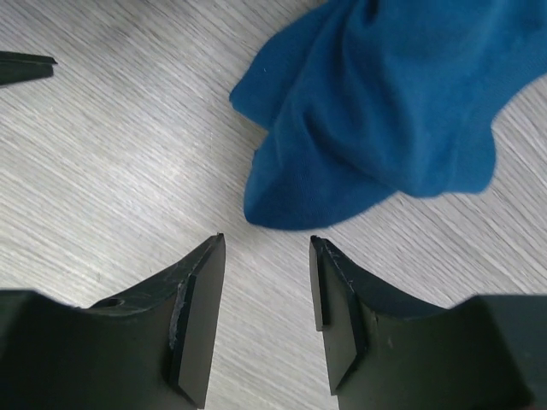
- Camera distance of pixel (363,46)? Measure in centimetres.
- About 9.7 centimetres from the camera.
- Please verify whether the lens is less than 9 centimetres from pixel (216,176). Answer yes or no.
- No.
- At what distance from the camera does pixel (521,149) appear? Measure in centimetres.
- Roughly 16.0 centimetres from the viewpoint.
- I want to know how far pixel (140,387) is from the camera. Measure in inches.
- Roughly 2.5 inches.
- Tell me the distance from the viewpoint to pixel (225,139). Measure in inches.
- The depth is 6.1 inches.
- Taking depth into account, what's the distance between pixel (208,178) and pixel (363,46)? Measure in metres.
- About 0.094 metres apart.
